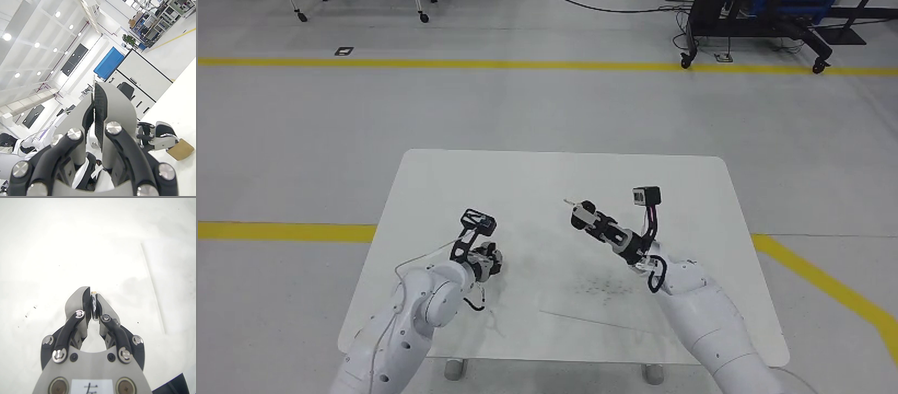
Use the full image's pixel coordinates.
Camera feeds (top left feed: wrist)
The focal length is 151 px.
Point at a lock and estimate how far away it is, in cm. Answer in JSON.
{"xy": [180, 149], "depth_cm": 31.5}
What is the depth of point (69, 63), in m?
7.089
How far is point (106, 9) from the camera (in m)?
6.029
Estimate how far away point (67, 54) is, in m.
7.116
